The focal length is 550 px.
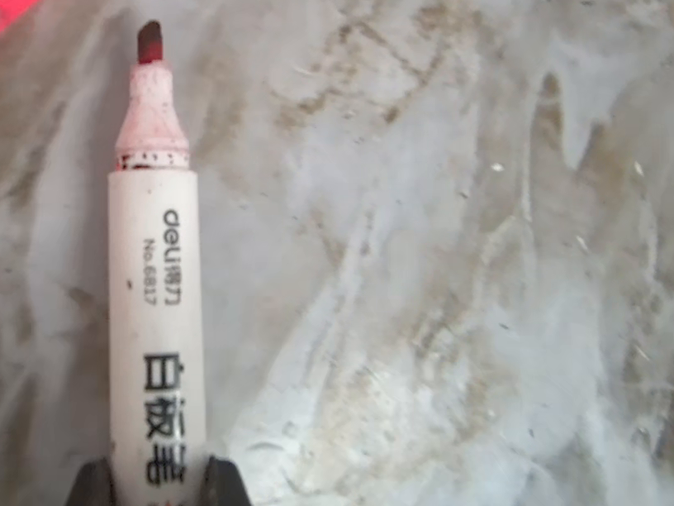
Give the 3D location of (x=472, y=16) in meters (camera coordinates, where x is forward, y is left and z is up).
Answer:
(0.137, -0.029, 0.050)

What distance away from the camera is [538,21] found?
146 millimetres

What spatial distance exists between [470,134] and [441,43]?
0.065 feet

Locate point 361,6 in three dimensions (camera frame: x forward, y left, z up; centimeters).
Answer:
(12.2, -0.5, 4.9)

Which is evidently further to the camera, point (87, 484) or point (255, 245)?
point (255, 245)

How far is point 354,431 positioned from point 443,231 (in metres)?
0.043

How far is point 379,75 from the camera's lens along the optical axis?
0.408 feet

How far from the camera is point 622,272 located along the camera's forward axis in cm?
15.7

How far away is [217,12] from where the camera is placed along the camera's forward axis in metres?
0.106

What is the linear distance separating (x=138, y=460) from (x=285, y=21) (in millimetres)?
82

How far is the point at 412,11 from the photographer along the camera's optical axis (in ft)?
0.422

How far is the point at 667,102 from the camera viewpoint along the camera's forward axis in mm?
165

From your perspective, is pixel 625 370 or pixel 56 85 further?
pixel 625 370

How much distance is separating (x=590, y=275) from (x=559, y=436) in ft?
0.112

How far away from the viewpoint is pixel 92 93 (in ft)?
0.306

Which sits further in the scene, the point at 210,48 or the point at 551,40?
the point at 551,40

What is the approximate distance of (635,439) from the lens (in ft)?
0.517
